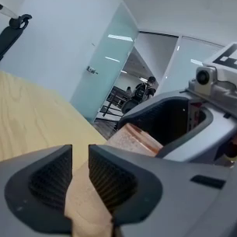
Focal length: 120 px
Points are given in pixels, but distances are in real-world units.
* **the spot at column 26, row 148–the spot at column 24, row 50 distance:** 1.41 m
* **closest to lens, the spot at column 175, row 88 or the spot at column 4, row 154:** the spot at column 4, row 154
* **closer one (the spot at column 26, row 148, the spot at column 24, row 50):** the spot at column 26, row 148
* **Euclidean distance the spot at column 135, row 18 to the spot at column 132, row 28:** 0.35 m
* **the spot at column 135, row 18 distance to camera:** 2.08 m
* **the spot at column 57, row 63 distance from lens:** 1.32 m
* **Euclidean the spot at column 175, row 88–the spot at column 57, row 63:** 1.85 m
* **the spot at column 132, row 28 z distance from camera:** 2.05 m
